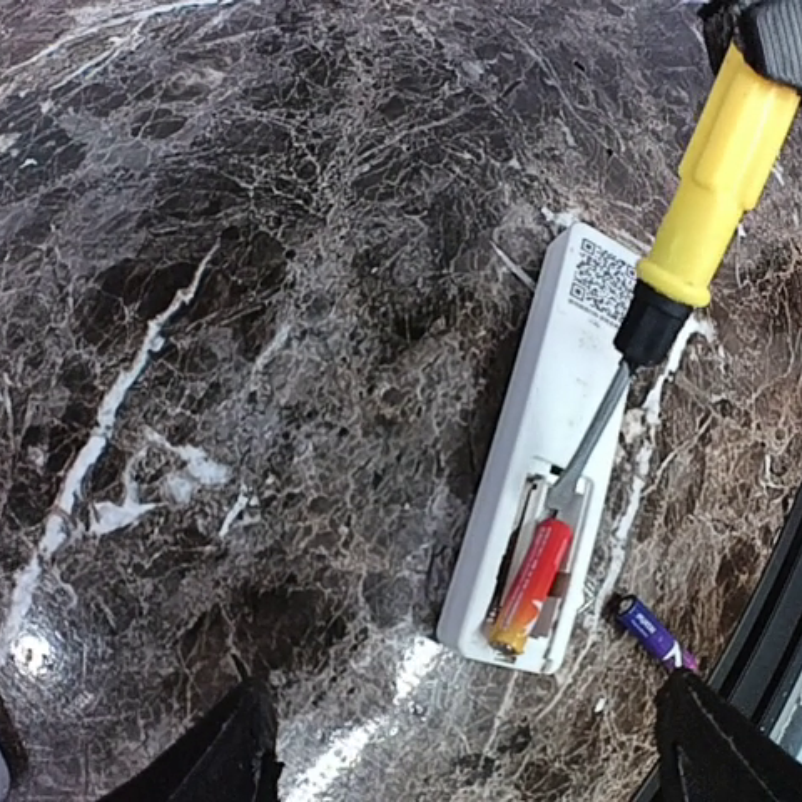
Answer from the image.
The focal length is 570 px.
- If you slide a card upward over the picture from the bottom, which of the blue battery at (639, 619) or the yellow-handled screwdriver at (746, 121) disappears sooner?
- The blue battery.
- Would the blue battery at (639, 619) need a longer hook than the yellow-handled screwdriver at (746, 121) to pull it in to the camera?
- Yes.
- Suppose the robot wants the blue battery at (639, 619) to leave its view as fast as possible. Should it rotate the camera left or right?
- Left.
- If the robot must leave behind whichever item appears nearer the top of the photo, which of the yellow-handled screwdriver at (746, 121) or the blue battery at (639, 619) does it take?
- The blue battery.
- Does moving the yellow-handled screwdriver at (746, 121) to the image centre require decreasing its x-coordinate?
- Yes.
